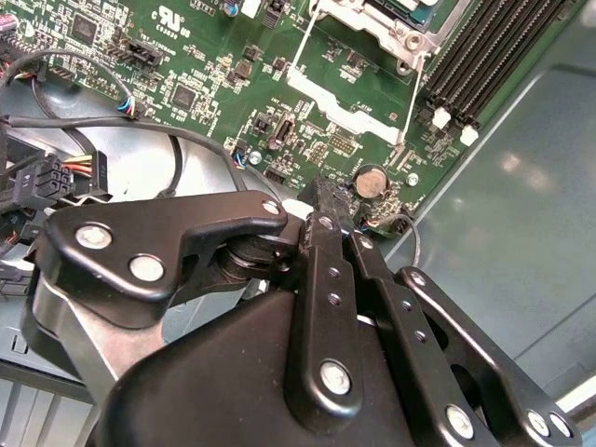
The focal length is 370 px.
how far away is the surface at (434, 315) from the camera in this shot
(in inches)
4.2
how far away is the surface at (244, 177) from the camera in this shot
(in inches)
9.8
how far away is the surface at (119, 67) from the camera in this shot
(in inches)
7.9
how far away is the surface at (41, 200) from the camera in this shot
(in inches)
5.6
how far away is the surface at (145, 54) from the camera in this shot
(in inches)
7.5
